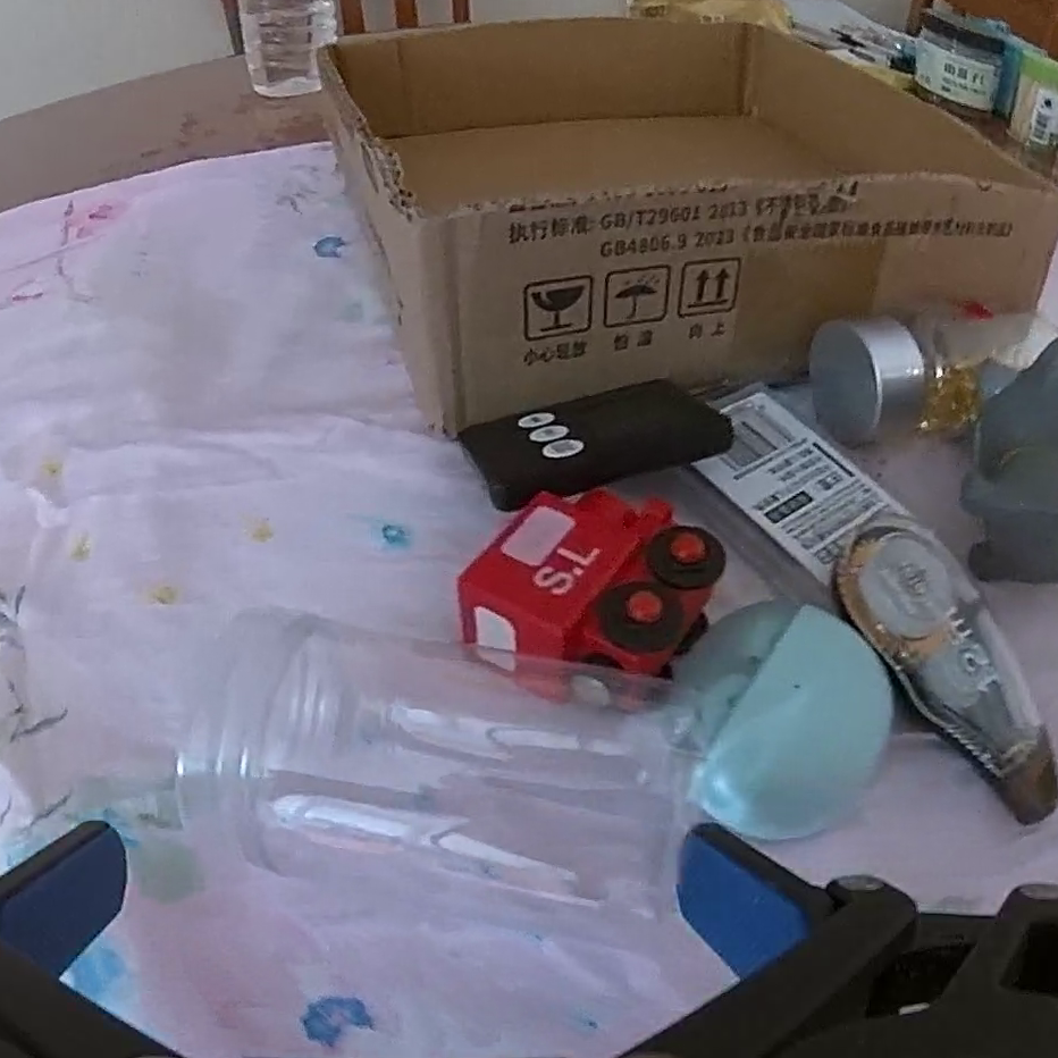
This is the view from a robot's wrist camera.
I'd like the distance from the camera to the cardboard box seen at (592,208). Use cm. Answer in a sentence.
The distance between the lens and the cardboard box seen at (592,208) is 19.5cm.
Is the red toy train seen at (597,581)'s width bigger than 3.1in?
no
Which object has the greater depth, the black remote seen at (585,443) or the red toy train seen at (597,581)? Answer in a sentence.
When the black remote seen at (585,443) and the red toy train seen at (597,581) are compared by camera distance, the farther is the black remote.
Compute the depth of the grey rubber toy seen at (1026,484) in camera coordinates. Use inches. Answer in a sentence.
The grey rubber toy seen at (1026,484) is at a depth of 7.0in.
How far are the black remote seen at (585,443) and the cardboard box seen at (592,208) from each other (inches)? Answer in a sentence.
The distance from the black remote seen at (585,443) to the cardboard box seen at (592,208) is 2.5in.
